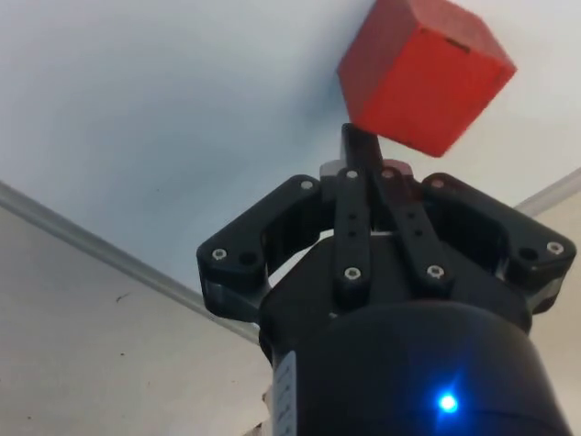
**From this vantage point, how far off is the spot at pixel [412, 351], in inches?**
4.2in.

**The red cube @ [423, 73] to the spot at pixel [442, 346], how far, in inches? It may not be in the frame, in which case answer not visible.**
4.5in.

